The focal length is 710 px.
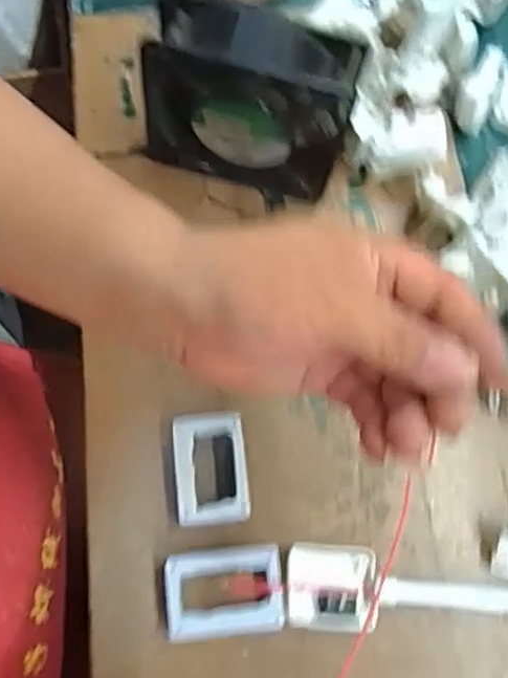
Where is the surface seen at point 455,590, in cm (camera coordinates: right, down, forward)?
(10.8, 13.4, 39.1)

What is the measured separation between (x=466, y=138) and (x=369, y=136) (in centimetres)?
10.3

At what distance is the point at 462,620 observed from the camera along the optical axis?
40.1 centimetres

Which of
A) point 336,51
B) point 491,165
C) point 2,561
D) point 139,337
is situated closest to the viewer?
point 139,337

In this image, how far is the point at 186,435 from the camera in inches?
15.81

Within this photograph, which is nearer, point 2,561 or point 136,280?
point 136,280

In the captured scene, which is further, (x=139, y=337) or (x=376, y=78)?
(x=376, y=78)

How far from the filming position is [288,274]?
273mm

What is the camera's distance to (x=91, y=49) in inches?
19.32

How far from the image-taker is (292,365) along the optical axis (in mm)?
291

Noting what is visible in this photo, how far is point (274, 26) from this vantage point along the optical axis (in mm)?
363

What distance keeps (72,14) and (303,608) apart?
1.409 feet

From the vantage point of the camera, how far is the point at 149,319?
0.29 meters

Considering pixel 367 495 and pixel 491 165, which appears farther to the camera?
pixel 491 165

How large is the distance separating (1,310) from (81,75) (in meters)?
0.19

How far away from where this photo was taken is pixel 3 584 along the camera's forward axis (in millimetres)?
342

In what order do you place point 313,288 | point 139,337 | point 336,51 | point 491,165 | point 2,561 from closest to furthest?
point 313,288 → point 139,337 → point 2,561 → point 336,51 → point 491,165

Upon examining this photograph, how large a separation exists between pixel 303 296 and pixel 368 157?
0.23 meters

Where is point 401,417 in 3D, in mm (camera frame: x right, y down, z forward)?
(57, 30, 278)

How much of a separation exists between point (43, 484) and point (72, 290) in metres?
0.15

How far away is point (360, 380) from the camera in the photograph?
0.991ft

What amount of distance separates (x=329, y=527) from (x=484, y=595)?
8.8 centimetres

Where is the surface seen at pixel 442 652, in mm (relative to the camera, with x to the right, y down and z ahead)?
(102, 170, 397)
